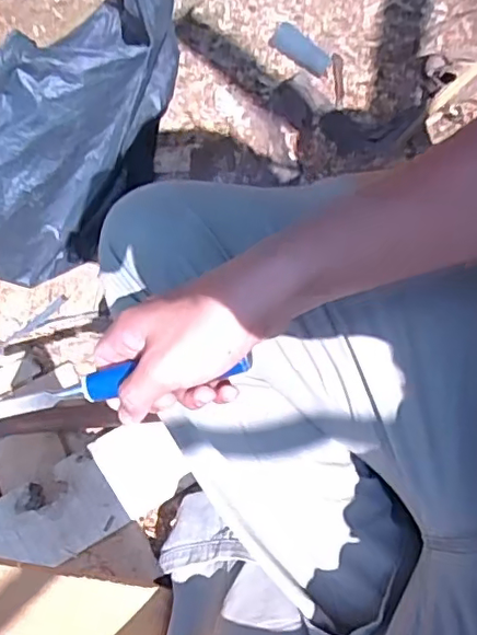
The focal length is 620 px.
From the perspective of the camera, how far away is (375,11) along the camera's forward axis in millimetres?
826

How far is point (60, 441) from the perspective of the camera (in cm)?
63.5

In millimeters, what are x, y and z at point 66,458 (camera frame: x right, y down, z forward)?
(-181, 149, 629)

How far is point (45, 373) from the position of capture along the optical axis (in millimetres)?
720

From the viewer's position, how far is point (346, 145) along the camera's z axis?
77.3 cm

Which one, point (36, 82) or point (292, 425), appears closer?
point (292, 425)

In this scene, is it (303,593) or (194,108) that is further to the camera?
(194,108)

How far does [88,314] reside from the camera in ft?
2.503

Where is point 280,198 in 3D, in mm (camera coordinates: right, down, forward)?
(31, -86, 490)

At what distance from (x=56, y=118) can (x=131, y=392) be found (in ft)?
1.337

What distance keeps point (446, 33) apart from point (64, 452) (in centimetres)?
66.6

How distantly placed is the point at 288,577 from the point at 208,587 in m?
0.084

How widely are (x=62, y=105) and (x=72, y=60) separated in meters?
0.042

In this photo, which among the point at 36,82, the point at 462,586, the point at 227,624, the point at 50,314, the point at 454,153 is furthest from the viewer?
the point at 50,314

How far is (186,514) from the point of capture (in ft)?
1.870

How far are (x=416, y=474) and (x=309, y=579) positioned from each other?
0.489 feet

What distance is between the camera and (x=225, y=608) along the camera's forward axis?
0.501 metres

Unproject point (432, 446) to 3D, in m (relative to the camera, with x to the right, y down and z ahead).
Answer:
(0.137, 0.094, 0.443)

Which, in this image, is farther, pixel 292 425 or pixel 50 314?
pixel 50 314

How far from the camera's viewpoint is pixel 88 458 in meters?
0.627

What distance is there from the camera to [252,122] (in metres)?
0.794

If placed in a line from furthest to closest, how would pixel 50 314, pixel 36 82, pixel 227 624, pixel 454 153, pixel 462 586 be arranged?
pixel 50 314 > pixel 36 82 > pixel 227 624 > pixel 462 586 > pixel 454 153

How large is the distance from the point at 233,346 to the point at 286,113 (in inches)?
20.49
